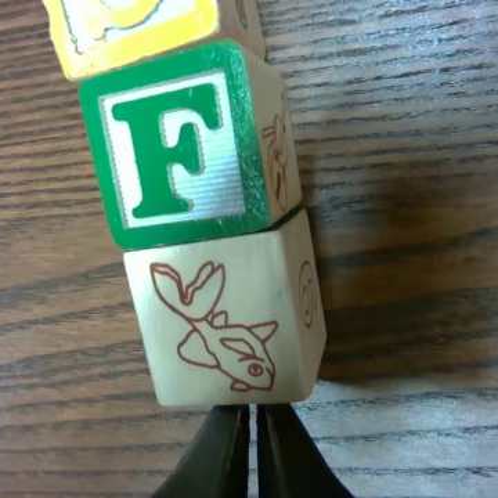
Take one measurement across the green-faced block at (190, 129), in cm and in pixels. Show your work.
Real size ≈ 3.0 cm
Endpoints: (174, 54), (214, 238)
Apparent size = sqrt((214 - 174)^2 + (238 - 54)^2) = 188 px
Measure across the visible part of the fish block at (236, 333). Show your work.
Real size ≈ 3.0 cm
Endpoints: (215, 240), (253, 403)
Apparent size = sqrt((253 - 215)^2 + (403 - 240)^2) = 167 px
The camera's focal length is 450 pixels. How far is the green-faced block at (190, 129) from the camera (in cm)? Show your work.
Distance = focal length * real size / apparent size = 450 * 3.0 / 188 = 7.2 cm
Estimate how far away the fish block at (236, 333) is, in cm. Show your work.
Distance = focal length * real size / apparent size = 450 * 3.0 / 167 = 8.1 cm
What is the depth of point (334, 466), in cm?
11.2
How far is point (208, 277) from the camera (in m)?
0.08
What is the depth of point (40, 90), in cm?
11.2
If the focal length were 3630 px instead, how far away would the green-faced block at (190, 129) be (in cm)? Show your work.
Distance = focal length * real size / apparent size = 3630 * 3.0 / 188 = 57.9 cm
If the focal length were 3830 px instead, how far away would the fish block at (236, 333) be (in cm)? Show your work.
Distance = focal length * real size / apparent size = 3830 * 3.0 / 167 = 68.8 cm
